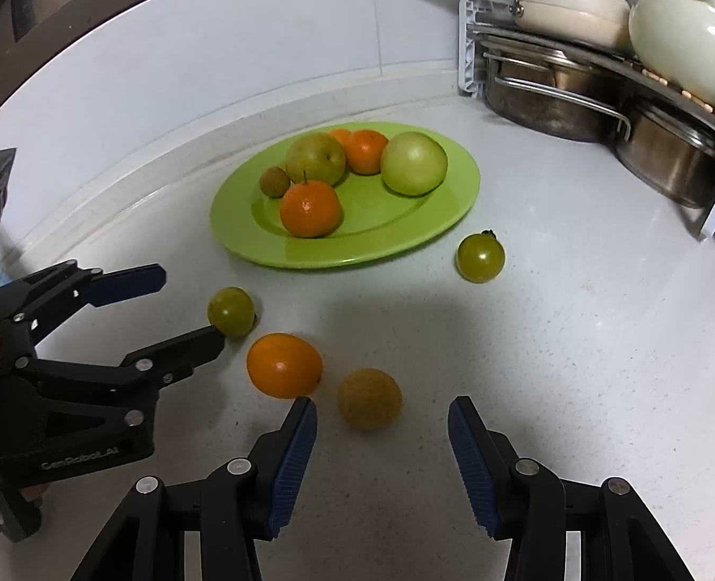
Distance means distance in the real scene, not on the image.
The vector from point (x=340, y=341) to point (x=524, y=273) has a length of 12.2 cm.
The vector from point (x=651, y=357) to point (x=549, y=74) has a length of 32.0 cm.
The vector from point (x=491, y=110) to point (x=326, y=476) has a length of 47.3 cm.
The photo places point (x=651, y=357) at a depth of 13.4 cm.
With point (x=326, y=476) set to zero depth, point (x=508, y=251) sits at 7.4 cm.
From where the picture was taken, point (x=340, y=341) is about 17.4 cm away.
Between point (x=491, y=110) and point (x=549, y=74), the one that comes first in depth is point (x=549, y=74).
